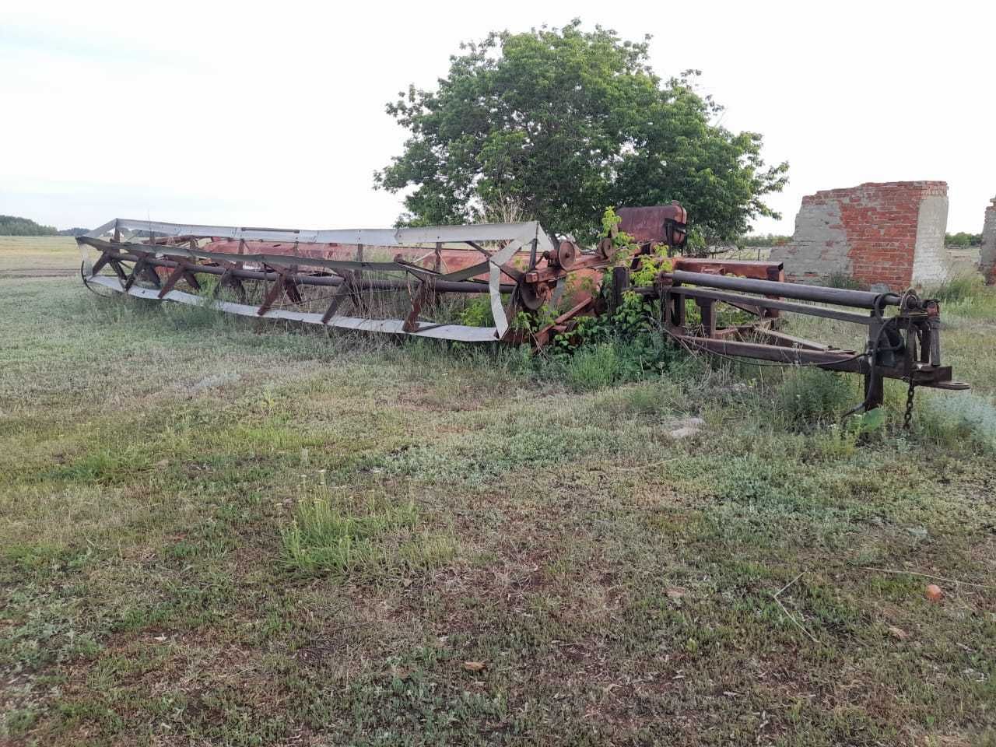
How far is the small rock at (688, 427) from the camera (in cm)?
507.8
